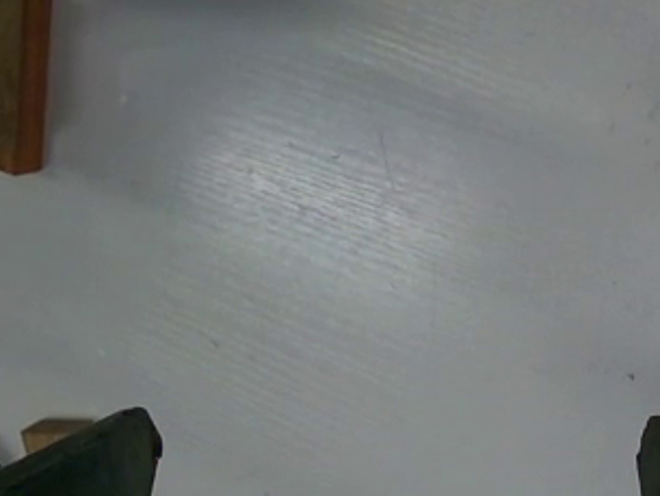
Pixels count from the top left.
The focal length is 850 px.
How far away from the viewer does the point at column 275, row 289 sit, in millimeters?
330
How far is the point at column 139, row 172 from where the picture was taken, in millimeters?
343
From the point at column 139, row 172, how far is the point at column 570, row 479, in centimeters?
20.1
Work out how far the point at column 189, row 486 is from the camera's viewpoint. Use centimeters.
37.2
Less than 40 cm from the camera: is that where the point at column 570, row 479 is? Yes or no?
yes
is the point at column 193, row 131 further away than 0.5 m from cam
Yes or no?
no
